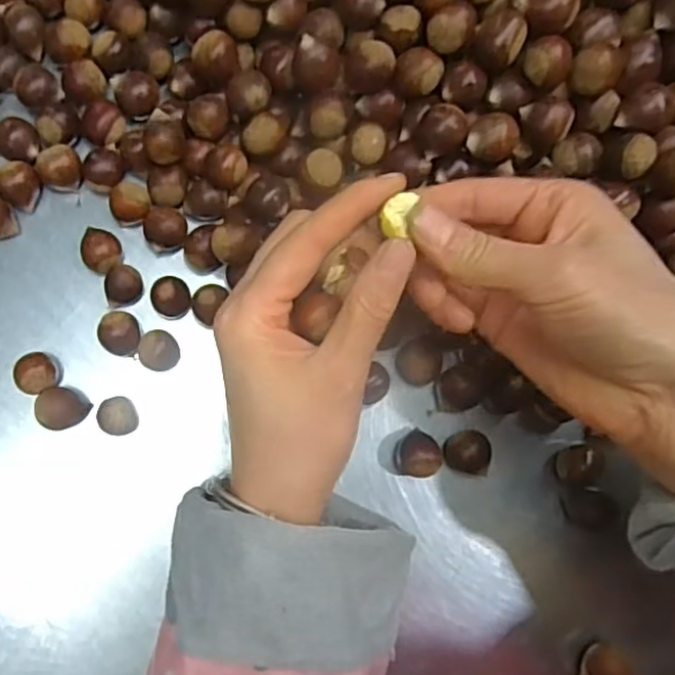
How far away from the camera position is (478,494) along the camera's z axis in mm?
372

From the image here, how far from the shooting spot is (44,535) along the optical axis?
1.097 ft

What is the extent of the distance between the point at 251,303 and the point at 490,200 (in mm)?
113

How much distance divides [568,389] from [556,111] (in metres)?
0.133

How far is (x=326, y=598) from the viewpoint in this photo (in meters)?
0.279

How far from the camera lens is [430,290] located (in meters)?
0.294

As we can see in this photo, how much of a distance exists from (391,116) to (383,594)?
0.234 meters

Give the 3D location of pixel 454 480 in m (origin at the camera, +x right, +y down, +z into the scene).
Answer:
(0.061, 0.077, 0.370)

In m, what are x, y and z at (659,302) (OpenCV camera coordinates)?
(0.113, -0.012, 0.263)

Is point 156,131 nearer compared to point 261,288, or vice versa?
point 261,288

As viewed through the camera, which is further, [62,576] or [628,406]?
[62,576]

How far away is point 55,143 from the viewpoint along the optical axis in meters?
0.336

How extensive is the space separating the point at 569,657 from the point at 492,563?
2.62 inches

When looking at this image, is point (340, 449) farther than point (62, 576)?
No

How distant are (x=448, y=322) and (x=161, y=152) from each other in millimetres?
162

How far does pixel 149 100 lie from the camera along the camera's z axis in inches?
13.71

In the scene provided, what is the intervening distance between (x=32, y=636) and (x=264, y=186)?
26.2cm

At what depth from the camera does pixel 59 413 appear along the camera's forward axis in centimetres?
32.1

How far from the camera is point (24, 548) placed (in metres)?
0.331

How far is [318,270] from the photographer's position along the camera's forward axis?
11.07 inches

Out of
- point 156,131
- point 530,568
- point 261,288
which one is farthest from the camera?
point 530,568

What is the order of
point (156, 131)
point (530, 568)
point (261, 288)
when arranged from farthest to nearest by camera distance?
point (530, 568)
point (156, 131)
point (261, 288)

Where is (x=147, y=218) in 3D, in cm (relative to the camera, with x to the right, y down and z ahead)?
(-9.9, -6.2, 34.2)
